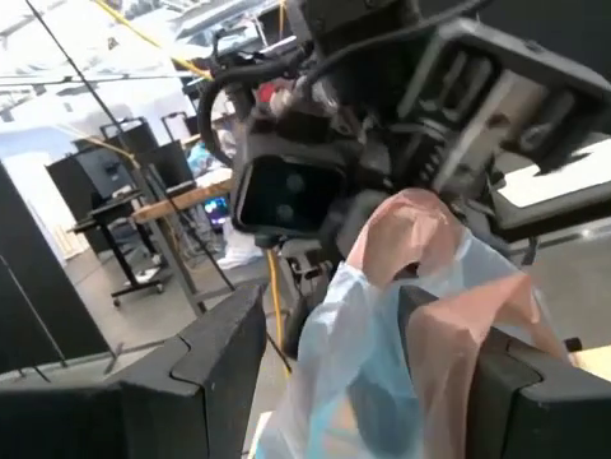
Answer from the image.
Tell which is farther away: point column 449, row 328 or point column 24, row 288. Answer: Point column 24, row 288.
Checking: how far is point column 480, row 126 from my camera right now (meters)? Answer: Around 0.134 m.
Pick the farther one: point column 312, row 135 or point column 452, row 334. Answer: Point column 312, row 135.
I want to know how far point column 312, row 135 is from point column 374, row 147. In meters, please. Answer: Around 0.029 m.
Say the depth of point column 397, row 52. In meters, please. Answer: Around 0.202 m.
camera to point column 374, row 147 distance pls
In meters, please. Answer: Around 0.186 m.
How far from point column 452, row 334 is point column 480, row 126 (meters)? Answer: Around 0.083 m.
